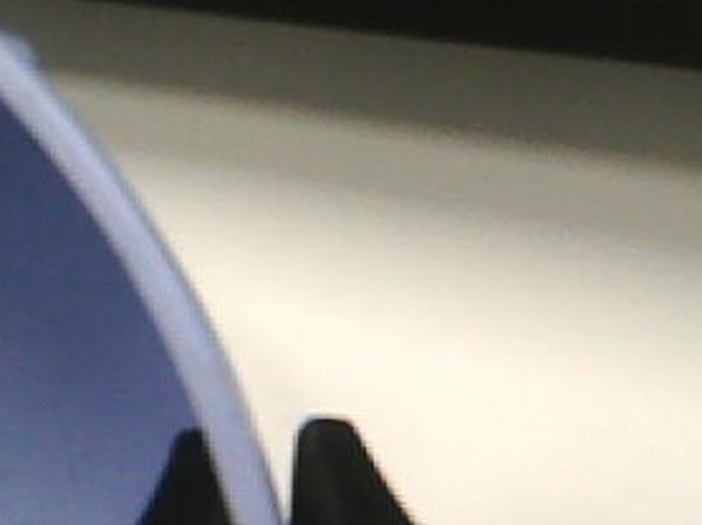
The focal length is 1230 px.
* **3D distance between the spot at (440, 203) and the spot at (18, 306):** 8.5 inches
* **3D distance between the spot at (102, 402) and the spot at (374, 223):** 8.6 inches
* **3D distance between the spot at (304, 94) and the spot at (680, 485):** 5.9 inches
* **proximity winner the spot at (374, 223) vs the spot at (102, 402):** the spot at (102, 402)
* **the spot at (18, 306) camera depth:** 6.0 inches
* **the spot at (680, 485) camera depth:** 13.5 inches
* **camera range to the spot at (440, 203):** 14.0 inches
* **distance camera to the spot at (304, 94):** 14.4 inches
